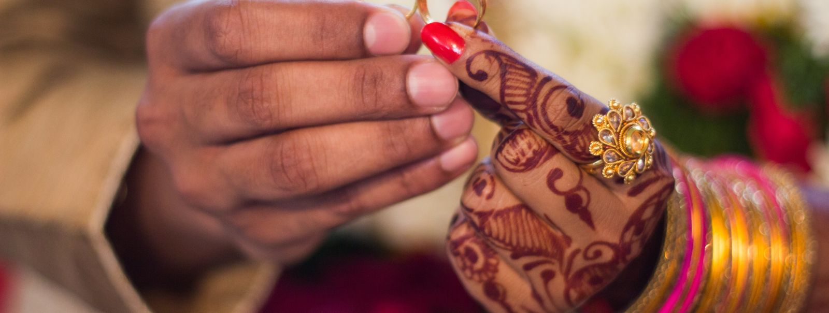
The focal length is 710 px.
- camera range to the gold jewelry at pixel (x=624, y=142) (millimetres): 222
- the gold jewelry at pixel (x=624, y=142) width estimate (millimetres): 26
